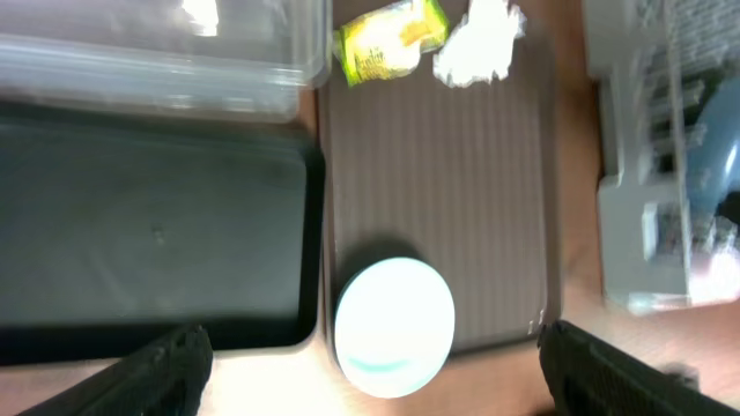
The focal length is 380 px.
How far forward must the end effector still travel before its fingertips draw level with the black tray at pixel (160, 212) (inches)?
roughly 8.5 in

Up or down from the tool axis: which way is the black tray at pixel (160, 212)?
down

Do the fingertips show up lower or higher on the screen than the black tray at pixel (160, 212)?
lower

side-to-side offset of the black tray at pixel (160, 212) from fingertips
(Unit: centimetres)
18.3 cm to the left

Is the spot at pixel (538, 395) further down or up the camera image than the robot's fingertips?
down

